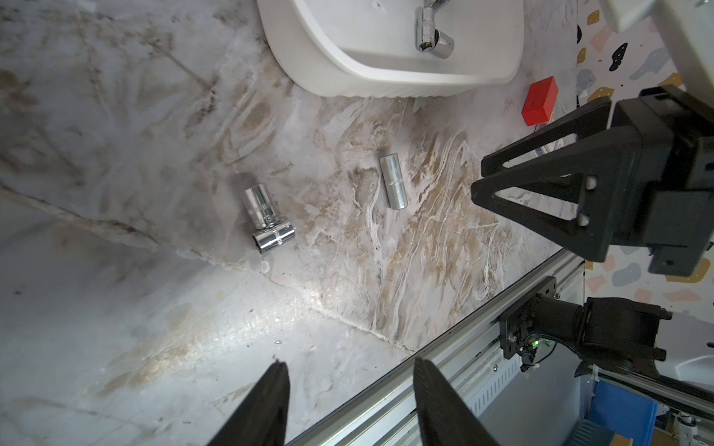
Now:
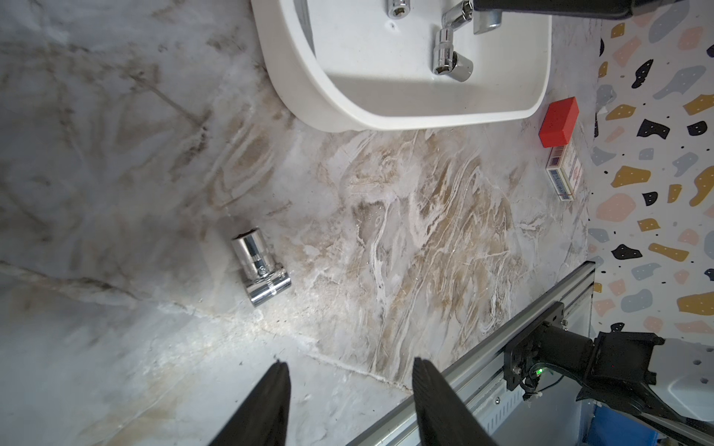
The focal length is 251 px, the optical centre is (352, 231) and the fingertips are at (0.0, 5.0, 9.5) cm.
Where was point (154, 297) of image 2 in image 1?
[173, 242]
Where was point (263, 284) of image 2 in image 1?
[269, 233]
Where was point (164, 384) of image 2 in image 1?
[183, 324]
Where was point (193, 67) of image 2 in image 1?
[202, 36]
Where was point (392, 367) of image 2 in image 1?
[391, 326]
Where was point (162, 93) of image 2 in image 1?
[175, 59]
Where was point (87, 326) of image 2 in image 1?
[115, 265]
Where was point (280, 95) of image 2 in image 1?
[280, 62]
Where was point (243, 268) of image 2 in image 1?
[251, 218]
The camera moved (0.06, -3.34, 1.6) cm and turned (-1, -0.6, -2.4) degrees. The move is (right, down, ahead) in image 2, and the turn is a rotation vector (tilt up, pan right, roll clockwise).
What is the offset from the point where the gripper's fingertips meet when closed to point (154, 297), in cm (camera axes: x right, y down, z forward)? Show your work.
Same point in image 1: (173, 242)
Lens distortion: small
Without the rotation = (173, 242) rotated by (1, 0.6, 2.4) degrees = (177, 230)
Disparity in y = 230 − 297 = -67 px
Pixels from centre = 230 − 231 = -1 px
Depth = (focal length × move down − pixels from centre × move ahead) / disparity = (251 × (-3.34) − (-1) × 1.6) / (-67) = (-838.34 − (-1.6)) / (-67) = -836.74 / (-67) = 12.5 cm
Right of the camera ≈ -9.9 cm
Down from the camera ≈ 3.0 cm
Offset = (right, down, depth) − fingertips = (-9.9, 3.0, 12.5) − (0.0, 5.0, 9.5) = (-9.9, -2.0, 3.0) cm
Is that point where the fingertips would close? no
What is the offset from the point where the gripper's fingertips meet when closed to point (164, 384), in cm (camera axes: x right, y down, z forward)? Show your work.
Same point in image 1: (183, 324)
Lens distortion: small
Without the rotation = (183, 324) rotated by (1, 0.6, 2.4) degrees = (184, 311)
Disparity in y = 311 − 384 = -73 px
Pixels from centre = 311 − 231 = 80 px
Depth = (focal length × move down − pixels from centre × move ahead) / disparity = (251 × (-3.34) − 80 × 1.6) / (-73) = (-838.34 − 128) / (-73) = -966.34 / (-73) = 13.2 cm
Right of the camera ≈ -9.9 cm
Down from the camera ≈ 7.5 cm
Offset = (right, down, depth) − fingertips = (-9.9, 7.5, 13.2) − (0.0, 5.0, 9.5) = (-9.9, 2.5, 3.7) cm
Is that point where the fingertips would close? no
